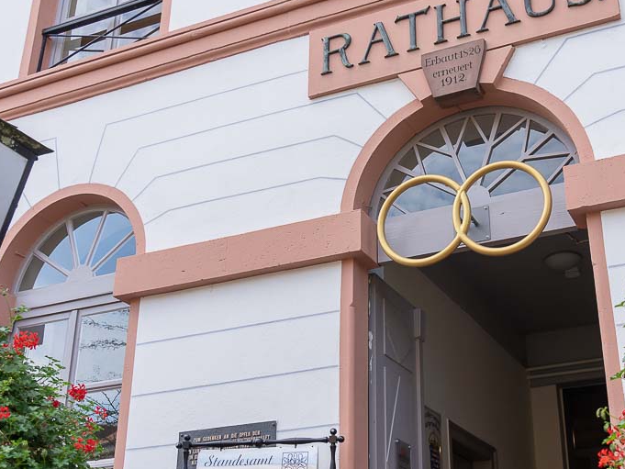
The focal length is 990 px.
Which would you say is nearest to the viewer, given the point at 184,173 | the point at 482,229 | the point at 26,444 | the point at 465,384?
the point at 26,444

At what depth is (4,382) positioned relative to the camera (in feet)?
13.4

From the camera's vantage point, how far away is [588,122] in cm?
513

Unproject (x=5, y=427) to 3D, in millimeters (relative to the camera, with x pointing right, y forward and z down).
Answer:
(-1199, 3980, 757)

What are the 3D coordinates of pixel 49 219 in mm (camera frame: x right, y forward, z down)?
(-1820, 7041, -101)

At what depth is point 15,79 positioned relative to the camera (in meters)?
7.57

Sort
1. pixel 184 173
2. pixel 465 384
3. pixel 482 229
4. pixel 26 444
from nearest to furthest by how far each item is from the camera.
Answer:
pixel 26 444 → pixel 482 229 → pixel 184 173 → pixel 465 384

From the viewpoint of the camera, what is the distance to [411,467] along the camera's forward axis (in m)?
5.95

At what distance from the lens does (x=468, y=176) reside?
5.51m

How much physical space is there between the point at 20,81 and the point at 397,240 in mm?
3394

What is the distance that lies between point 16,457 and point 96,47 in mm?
4401

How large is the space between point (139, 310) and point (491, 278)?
136 inches

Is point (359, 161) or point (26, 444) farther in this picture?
point (359, 161)

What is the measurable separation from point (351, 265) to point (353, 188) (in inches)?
18.2

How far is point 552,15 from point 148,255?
9.27 ft

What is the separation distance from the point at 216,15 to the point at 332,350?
2713 millimetres

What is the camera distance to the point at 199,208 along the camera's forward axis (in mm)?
6216

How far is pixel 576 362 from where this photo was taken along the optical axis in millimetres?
9683

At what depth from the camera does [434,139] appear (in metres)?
5.82

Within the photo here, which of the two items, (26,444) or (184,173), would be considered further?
(184,173)

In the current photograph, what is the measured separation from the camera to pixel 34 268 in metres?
7.10

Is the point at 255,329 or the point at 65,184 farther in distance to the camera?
the point at 65,184

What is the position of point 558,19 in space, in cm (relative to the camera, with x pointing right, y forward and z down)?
(139, 546, -121)
